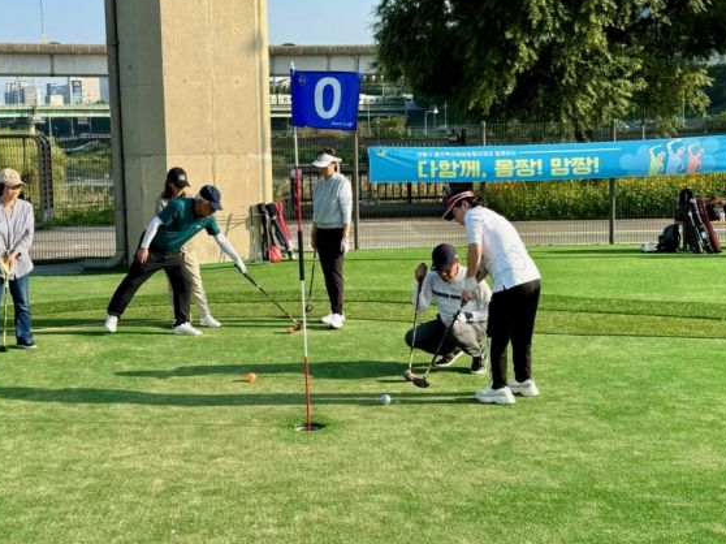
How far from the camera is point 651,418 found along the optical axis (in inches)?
267

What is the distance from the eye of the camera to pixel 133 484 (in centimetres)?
546

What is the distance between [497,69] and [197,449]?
24251 mm

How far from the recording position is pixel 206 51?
16.4 m

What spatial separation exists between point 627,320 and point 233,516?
709 cm

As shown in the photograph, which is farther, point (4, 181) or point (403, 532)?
point (4, 181)

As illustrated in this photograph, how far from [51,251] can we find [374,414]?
17.1 meters

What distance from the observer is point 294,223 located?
25173 mm

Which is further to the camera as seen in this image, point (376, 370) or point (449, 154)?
point (449, 154)

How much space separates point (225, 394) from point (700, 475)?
3.77 meters

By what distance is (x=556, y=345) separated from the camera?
9490mm

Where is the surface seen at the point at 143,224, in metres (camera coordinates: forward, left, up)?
(16.86, 4.16, 0.90)

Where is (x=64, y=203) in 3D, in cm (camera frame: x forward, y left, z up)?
(2770, 935, 214)

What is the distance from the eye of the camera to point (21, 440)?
249 inches

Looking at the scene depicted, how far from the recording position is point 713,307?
11518 millimetres

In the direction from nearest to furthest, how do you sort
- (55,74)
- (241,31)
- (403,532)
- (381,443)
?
(403,532), (381,443), (241,31), (55,74)

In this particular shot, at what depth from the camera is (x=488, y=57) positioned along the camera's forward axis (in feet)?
92.8

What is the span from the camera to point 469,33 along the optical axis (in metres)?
28.9

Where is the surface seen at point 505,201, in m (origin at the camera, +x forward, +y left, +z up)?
(26.36, -4.15, 2.07)

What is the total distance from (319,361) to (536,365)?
2.08 meters

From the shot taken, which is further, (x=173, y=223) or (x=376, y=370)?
(x=173, y=223)

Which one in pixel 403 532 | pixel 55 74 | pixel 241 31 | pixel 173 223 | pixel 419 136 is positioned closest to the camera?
pixel 403 532

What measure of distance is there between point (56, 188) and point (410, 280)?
1812 centimetres
